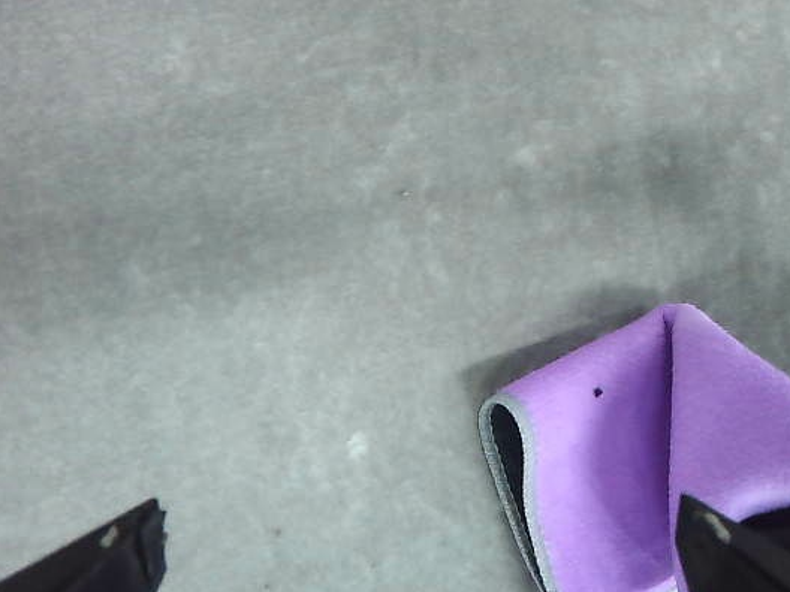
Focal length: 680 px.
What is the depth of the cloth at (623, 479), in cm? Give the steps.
Physical size ≈ 12.5 cm
Edges: (524, 554), (773, 367)
Apparent size = sqrt((773 - 524)^2 + (554 - 367)^2) = 311 px
Distance = focal length * physical size / apparent size = 680 * 12.5 / 311 = 27.3 cm
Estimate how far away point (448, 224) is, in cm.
28.5
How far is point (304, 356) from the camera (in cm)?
26.2
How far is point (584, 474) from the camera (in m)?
0.280
